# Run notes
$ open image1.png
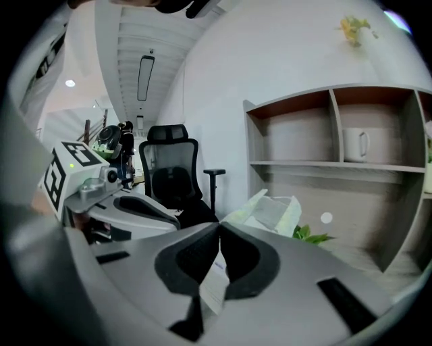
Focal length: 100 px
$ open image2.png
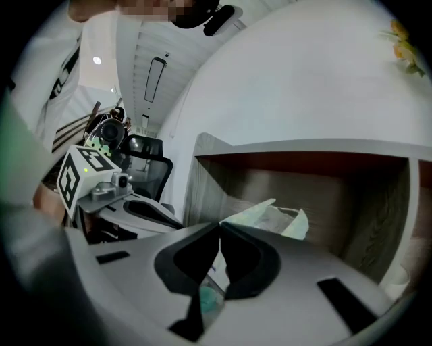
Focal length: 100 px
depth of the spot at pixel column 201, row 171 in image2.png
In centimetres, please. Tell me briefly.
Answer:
Around 24.1 cm.
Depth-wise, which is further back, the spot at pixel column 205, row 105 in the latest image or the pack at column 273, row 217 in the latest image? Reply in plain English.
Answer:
The spot at pixel column 205, row 105 in the latest image, by depth.
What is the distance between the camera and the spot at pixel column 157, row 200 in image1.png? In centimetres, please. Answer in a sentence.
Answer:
That's 75.2 cm.
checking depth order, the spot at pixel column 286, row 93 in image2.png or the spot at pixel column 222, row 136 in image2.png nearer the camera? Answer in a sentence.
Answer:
The spot at pixel column 286, row 93 in image2.png sits closer.
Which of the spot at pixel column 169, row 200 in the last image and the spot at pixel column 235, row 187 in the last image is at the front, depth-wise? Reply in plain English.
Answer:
Going with the spot at pixel column 235, row 187 in the last image.
